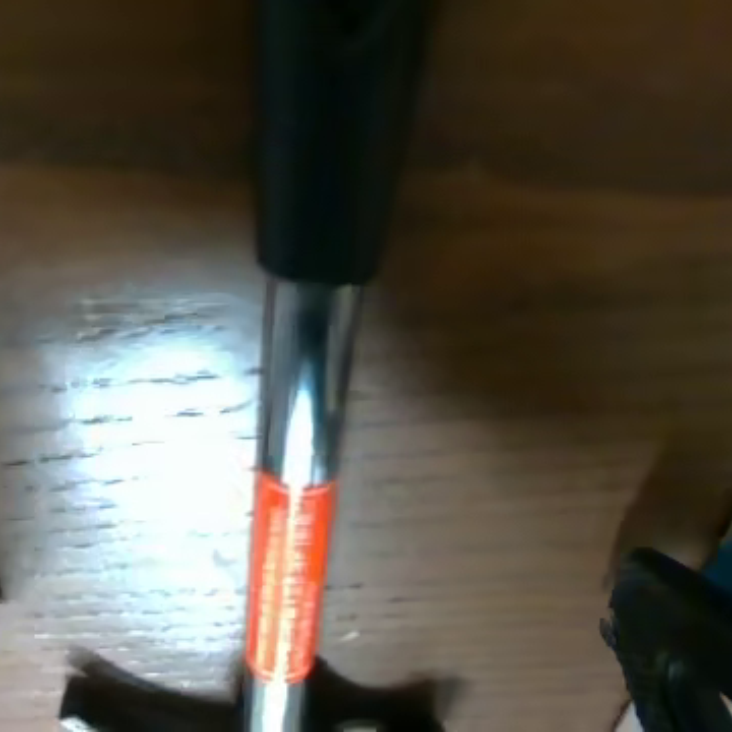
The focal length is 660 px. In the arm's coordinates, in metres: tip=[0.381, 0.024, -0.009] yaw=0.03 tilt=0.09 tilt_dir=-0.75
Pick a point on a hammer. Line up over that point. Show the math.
Hammer: pixel (299, 507)
Where the gripper would land: (287, 605)
Gap right in the image: about 0.001 m
Gap up in the image: about 0.023 m
Image right, in the arm's axes = (cos(yaw), sin(yaw)) = (cos(0.03), sin(0.03)) = (1.000, 0.030)
Image up, in the arm's axes = (-sin(yaw), cos(yaw)) = (-0.030, 1.000)
Move = gap right * image right + gap up * image up = 0.001 * (1.000, 0.030) + 0.023 * (-0.030, 1.000) = (0.000, 0.023) m
Target = tip + move = (0.381, 0.024) + (0.000, 0.023) = (0.381, 0.047) m
Length of the move = sqrt(0.000^2 + 0.023^2) = 0.023 m
Lined up before the move (within 0.02 m)? 0.023 >= 0.02, so no
